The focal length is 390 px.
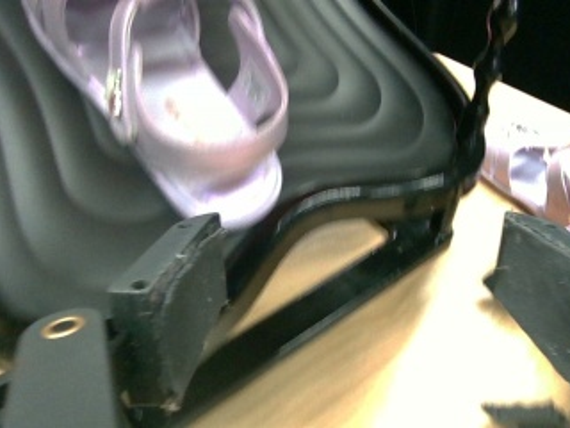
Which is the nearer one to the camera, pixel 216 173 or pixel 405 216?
pixel 216 173

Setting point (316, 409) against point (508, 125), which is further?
point (508, 125)

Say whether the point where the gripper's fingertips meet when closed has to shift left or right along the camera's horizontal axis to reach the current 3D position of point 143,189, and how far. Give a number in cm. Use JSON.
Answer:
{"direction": "left", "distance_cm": 8.5}

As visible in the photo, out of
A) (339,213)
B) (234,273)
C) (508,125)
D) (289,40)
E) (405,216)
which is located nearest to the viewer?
(234,273)

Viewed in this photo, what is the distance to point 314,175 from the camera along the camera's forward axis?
20.1cm

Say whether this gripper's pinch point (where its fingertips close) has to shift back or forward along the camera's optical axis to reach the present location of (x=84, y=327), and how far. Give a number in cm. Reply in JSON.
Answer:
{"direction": "back", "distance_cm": 4.7}

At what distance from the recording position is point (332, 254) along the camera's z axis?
305mm

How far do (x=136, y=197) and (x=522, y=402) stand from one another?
24.4cm

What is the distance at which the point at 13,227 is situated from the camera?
0.175 m

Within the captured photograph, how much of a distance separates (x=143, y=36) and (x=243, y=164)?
0.081 metres

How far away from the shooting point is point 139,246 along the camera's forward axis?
181mm

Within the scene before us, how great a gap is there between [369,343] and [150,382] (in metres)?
0.206

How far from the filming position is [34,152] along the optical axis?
0.617 ft

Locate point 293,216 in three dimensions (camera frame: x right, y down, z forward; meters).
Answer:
(0.004, 0.001, 0.183)

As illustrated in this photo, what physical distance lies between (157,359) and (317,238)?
10.03 inches

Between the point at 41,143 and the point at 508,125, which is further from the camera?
the point at 508,125

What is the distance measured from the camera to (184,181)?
0.585 ft

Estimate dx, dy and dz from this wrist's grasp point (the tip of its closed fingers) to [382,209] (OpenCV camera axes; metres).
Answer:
(0.034, -0.010, 0.097)

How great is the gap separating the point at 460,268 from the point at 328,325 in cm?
11.4

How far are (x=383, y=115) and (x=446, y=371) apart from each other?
16.5cm

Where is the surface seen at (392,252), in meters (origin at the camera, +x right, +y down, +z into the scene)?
(0.082, 0.029, 0.287)

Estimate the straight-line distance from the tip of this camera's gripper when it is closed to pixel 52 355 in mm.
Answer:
76

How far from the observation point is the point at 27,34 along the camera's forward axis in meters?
0.204

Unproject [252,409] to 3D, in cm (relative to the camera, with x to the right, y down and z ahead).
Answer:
(-1.9, 11.5, 23.0)

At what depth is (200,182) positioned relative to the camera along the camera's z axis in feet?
0.584

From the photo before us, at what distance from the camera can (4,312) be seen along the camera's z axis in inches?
6.37

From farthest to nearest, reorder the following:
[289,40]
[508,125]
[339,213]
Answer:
[508,125]
[289,40]
[339,213]
